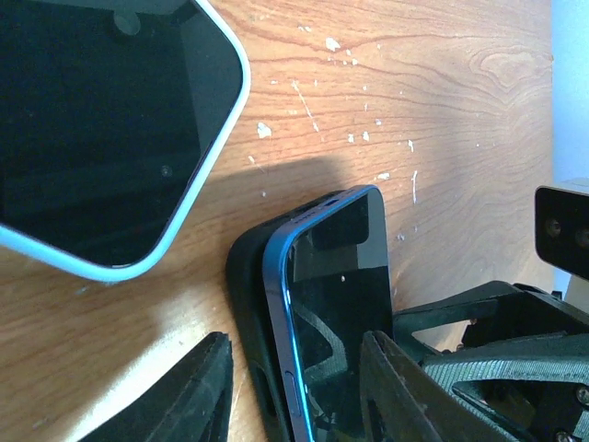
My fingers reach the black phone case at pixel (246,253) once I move 1.5 cm to the left, 1.8 cm up and 2.2 cm forward.
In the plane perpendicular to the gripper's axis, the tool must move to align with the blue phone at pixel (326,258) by 0.9 cm to the right and 1.2 cm up.
